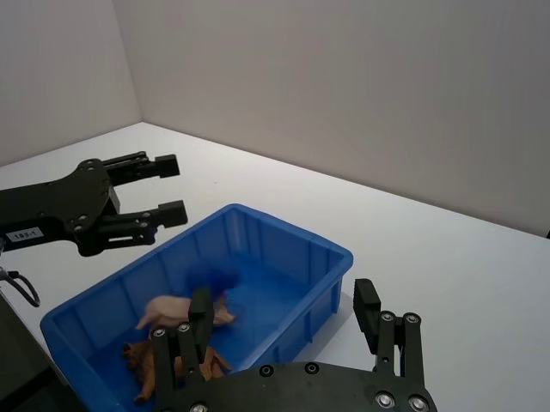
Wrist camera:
Estimate how far from the lens the point at (265, 390) is. -> 10.7 centimetres
Compute the depth of the point at (465, 17) in camera coordinates. -> 40.7 centimetres
Which object, the point at (132, 128) or the point at (211, 283), has more distance to the camera? -> the point at (132, 128)
The point at (207, 118) is less than 200 centimetres from camera, true? (Y/N) -> Y
Is the point at (97, 64) more in the foreground than the point at (27, 52)? (Y/N) -> N
Please determine how far apart the point at (132, 128) and the point at (207, 118) are. -> 25.0 centimetres
